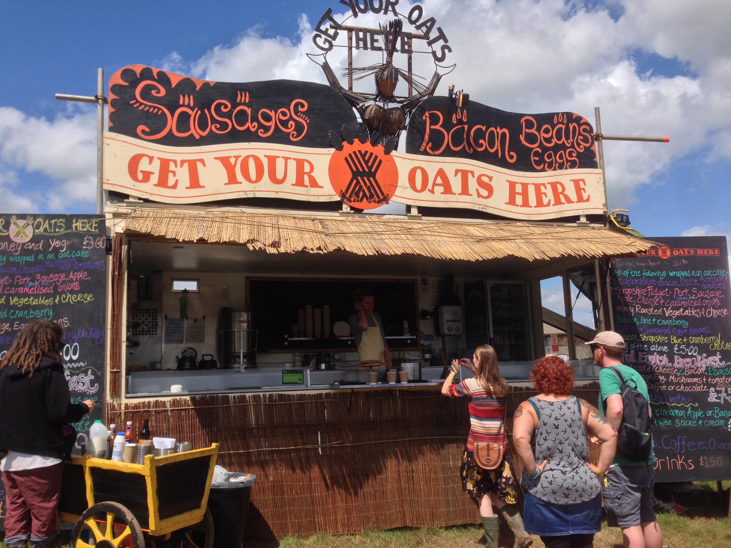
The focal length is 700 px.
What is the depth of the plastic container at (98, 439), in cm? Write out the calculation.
Edges: (99, 419), (97, 457)
Actual span: about 24.8 cm
Span in the image = sqrt((99 - 97)^2 + (457 - 419)^2) = 38 px
Depth = focal length * actual span / span in the image = 700 * 24.8 / 38 = 456.8 cm
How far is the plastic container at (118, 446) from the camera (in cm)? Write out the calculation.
Edges: (121, 431), (116, 461)
Actual span: about 18.8 cm
Span in the image = sqrt((121 - 116)^2 + (461 - 431)^2) = 30 px
Depth = focal length * actual span / span in the image = 700 * 18.8 / 30 = 438.7 cm
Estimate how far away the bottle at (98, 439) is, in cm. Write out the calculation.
Edges: (99, 419), (97, 457)
Actual span: about 24.9 cm
Span in the image = sqrt((99 - 97)^2 + (457 - 419)^2) = 38 px
Depth = focal length * actual span / span in the image = 700 * 24.9 / 38 = 458.7 cm
